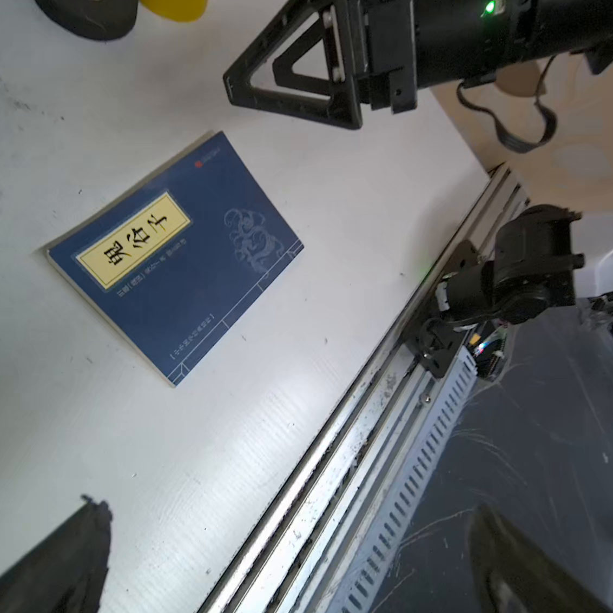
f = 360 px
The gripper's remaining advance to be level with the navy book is 233 millimeters.
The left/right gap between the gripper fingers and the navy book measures 98 millimeters left.
